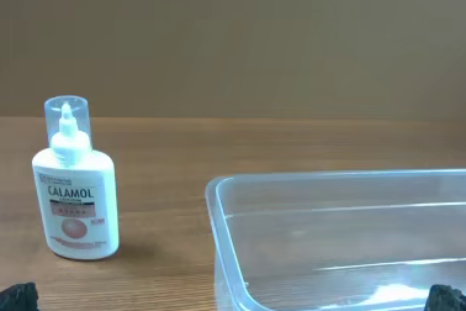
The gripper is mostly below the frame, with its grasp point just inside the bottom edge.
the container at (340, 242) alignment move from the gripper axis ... right 3.7 inches, down 5.6 inches
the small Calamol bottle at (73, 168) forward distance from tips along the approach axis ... 7.5 inches
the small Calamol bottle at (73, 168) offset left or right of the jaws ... left 4.6 inches
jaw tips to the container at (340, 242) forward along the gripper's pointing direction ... 8.3 inches
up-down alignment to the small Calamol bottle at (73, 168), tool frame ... down 2.4 inches
